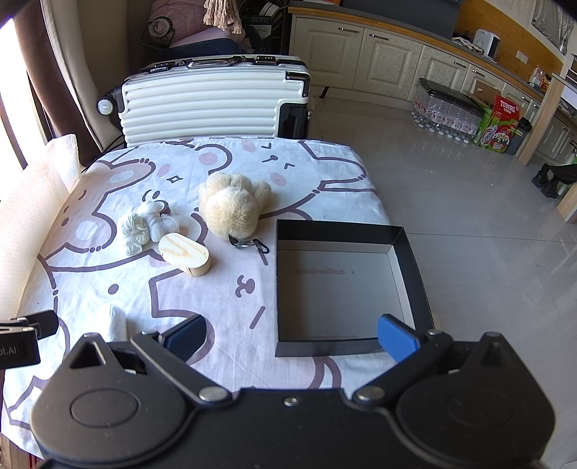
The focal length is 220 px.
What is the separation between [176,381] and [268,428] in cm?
3.2

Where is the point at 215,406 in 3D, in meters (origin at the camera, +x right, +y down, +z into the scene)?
(-0.021, 0.045, 0.048)

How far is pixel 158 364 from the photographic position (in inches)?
2.40

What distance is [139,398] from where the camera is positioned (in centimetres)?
4.3

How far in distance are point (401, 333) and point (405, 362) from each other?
3.2cm

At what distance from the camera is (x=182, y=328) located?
0.099 m

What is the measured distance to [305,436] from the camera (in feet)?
0.130

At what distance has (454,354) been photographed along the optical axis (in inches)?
2.64

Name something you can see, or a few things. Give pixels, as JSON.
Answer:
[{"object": "empty black tray", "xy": [411, 249]}]

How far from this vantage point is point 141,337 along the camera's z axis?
0.253 feet

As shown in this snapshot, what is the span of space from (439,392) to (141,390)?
8.8 centimetres

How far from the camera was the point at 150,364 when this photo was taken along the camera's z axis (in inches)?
2.48

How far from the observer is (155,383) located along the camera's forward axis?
51 millimetres

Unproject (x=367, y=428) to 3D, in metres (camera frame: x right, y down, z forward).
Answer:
(0.019, 0.046, 0.041)
